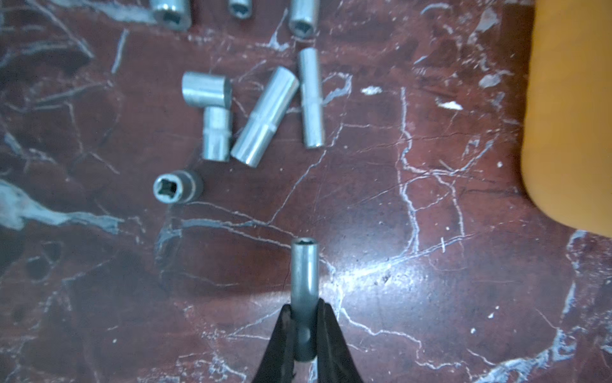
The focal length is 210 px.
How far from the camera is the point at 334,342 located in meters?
0.070

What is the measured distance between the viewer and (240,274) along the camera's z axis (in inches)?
4.92

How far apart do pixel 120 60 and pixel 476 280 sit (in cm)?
23.9

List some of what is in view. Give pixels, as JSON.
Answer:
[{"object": "slim steel socket", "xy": [304, 265]}]

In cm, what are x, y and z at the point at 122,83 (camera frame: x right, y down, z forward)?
(-9.5, -5.2, 11.1)

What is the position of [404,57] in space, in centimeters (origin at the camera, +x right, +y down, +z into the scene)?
(5.7, -7.2, 12.3)

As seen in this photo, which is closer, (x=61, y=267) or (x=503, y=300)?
(x=61, y=267)

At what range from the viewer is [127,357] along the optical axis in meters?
0.123

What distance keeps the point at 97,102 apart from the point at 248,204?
92 mm

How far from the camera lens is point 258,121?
0.107m

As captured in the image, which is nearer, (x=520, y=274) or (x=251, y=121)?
(x=251, y=121)

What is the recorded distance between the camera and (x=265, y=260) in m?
0.126

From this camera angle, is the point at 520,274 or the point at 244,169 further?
the point at 520,274

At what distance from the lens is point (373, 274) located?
0.132 m

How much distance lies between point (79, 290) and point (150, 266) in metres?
0.040

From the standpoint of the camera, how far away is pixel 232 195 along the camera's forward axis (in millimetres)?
121

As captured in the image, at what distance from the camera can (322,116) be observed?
0.114m

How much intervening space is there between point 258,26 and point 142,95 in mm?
71
